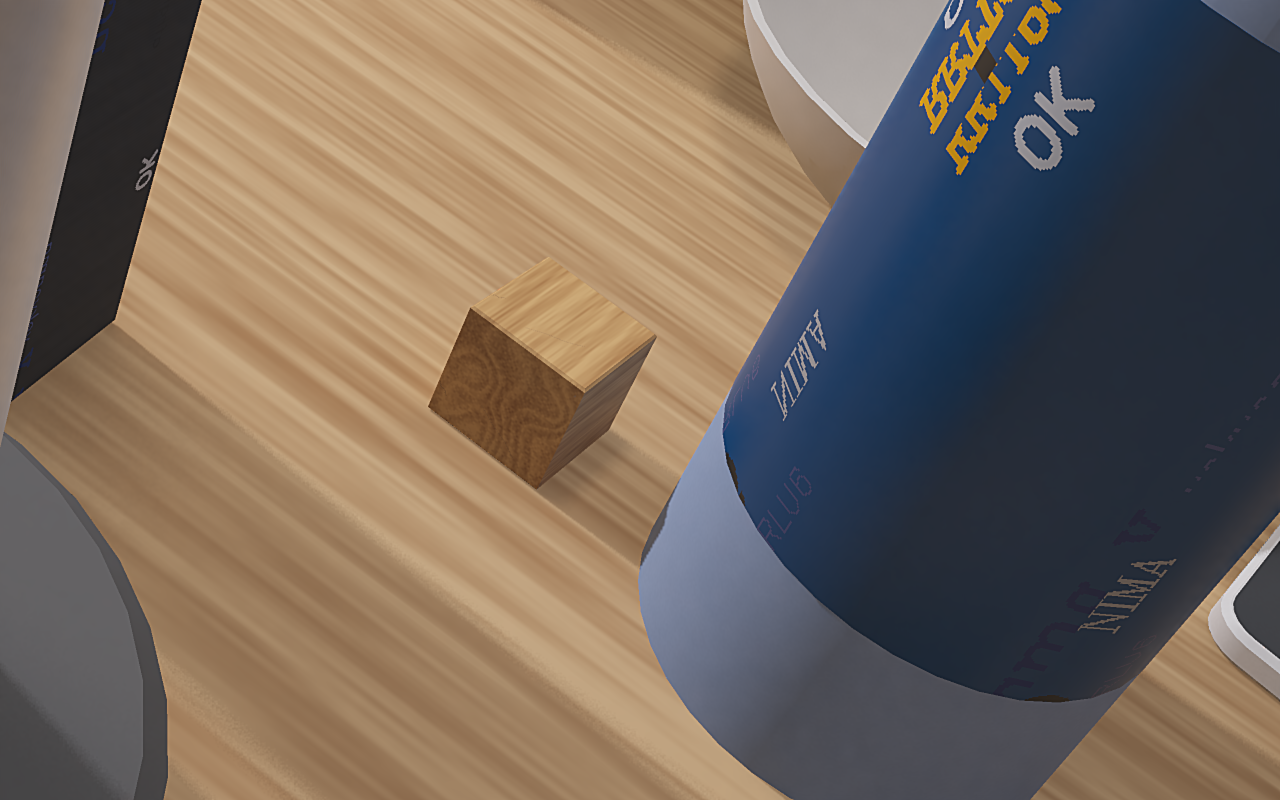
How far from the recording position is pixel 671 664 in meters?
0.33

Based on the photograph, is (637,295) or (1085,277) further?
(637,295)

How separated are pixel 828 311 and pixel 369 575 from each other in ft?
0.31

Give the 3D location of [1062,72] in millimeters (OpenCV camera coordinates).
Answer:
(56, -44, 249)

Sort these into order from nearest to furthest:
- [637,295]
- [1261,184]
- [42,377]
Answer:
[1261,184]
[42,377]
[637,295]

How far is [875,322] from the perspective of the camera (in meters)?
0.28

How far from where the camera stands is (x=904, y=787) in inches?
12.47

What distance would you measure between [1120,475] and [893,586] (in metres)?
0.04

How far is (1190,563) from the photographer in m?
0.29

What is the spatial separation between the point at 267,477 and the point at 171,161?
8.9cm

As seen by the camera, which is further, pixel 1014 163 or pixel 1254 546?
pixel 1254 546

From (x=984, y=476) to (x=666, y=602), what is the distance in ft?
0.26

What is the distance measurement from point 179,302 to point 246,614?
0.08 meters

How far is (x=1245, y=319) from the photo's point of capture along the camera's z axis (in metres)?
0.25

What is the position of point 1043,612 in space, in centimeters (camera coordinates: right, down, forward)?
(6.2, 3.3, 28.8)

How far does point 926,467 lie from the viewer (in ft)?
0.92

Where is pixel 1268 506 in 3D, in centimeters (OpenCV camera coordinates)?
(9.6, 1.6, 28.5)

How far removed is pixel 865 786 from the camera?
318mm

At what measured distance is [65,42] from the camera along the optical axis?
155 mm

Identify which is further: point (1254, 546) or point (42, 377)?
point (1254, 546)

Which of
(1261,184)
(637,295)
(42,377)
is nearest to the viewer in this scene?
(1261,184)

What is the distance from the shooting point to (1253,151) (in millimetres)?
237

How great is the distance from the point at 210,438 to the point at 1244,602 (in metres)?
0.22
